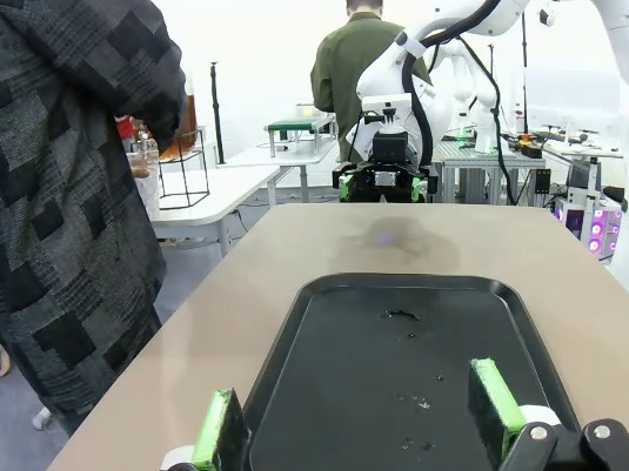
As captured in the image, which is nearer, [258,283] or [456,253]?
[258,283]

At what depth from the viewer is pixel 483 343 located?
0.398m

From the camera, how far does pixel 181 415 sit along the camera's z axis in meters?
0.329

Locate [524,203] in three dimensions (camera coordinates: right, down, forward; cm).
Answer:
(129.4, -21.4, 240.0)

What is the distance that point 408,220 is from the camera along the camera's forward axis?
30.23 inches

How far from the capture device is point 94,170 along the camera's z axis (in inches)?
17.95

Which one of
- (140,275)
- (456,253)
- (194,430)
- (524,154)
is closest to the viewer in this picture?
(194,430)

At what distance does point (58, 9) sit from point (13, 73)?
79 millimetres

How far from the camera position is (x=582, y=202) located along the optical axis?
7.443ft

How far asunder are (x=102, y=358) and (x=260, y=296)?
0.212 m

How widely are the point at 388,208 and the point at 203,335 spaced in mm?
508

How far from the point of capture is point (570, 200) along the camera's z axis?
2.331m

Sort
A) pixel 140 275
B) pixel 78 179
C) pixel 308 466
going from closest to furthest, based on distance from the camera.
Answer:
pixel 308 466, pixel 78 179, pixel 140 275

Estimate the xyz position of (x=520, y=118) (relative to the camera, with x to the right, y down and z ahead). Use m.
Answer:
(1.501, -0.898, 2.813)

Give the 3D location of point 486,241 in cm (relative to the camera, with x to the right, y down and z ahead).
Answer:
(28.1, 0.7, 65.8)

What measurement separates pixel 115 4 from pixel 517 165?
2.208 m

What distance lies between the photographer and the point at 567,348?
14.74 inches

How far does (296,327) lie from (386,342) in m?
0.097

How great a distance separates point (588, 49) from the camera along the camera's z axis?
2.922m

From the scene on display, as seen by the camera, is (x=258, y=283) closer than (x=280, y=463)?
No

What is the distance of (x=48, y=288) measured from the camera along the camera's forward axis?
0.398 m

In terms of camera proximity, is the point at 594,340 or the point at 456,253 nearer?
the point at 594,340

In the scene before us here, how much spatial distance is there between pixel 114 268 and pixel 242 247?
9.63 inches
